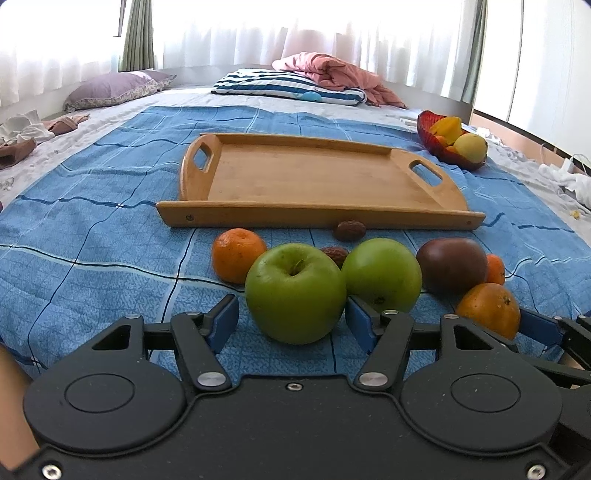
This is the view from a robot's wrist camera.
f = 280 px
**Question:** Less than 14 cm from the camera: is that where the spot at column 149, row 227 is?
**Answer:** Nope

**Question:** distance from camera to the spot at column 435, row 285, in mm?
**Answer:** 192 mm

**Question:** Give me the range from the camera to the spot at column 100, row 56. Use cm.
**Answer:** 98.7 cm

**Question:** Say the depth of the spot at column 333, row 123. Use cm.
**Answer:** 68.5 cm

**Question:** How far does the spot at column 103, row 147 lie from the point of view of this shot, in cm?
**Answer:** 40.8 cm

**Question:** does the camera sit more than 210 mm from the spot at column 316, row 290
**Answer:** Nope

